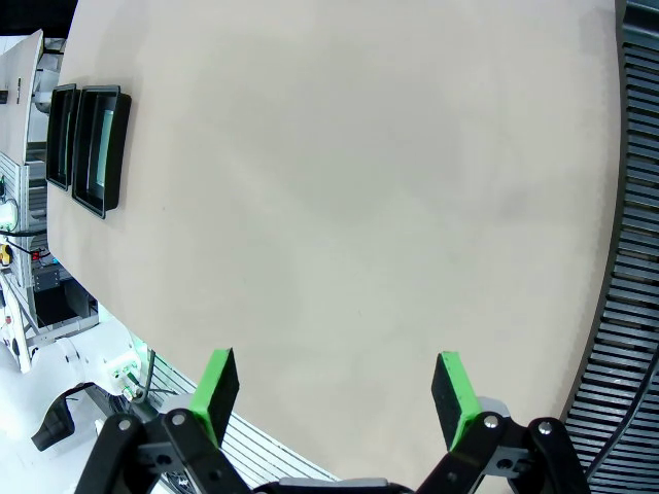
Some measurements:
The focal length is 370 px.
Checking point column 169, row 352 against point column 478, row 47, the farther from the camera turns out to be point column 169, row 352.
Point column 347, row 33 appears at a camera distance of 11in.
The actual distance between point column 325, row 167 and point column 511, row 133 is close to 6in.
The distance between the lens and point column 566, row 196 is 9in.
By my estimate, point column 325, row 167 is 12in from the camera.
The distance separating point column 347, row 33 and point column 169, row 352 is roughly 18in.
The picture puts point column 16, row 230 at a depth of 49in.
